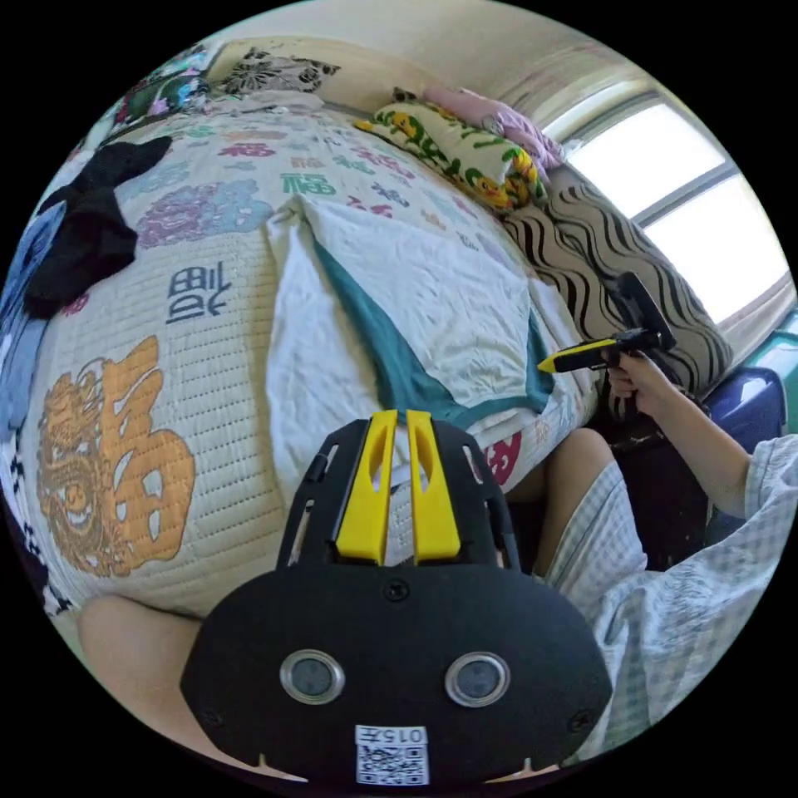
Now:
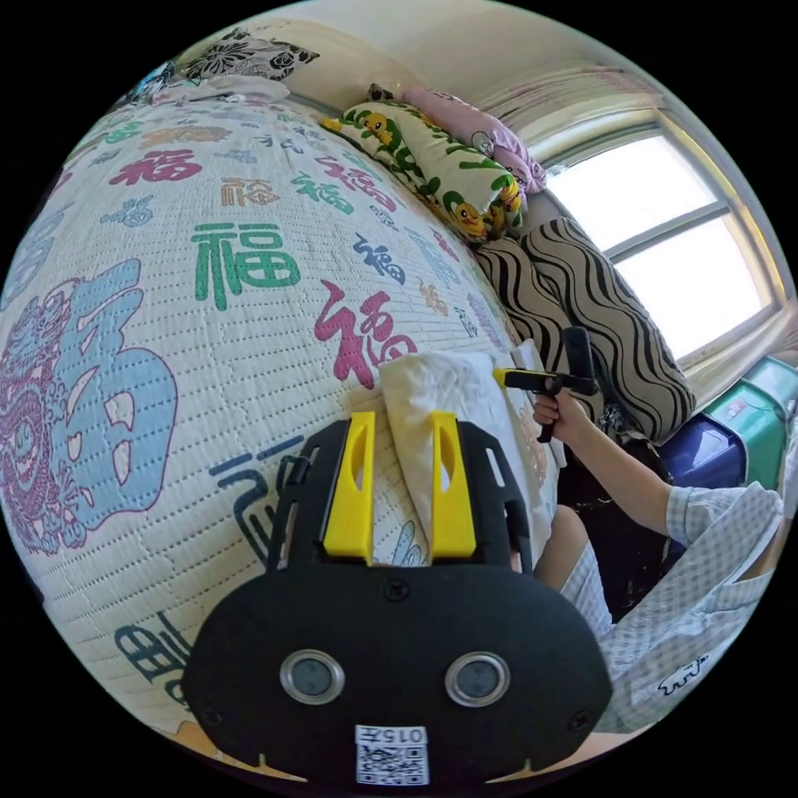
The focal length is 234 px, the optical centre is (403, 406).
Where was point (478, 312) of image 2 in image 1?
[486, 245]
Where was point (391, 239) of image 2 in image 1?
[404, 191]
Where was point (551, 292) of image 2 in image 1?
[574, 248]
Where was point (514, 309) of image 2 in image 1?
[541, 265]
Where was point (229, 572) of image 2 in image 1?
[269, 255]
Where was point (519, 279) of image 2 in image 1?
[543, 239]
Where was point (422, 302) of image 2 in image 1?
[421, 218]
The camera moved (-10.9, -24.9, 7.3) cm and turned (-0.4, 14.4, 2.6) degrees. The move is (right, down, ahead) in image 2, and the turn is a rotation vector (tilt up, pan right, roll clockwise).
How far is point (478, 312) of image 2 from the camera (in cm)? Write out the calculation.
In image 1: (486, 245)
Lens distortion: too large to triangulate
Depth ≈ 52.3 cm
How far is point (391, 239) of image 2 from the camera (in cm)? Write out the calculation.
In image 1: (404, 191)
Lens distortion: too large to triangulate
Depth ≈ 34.3 cm
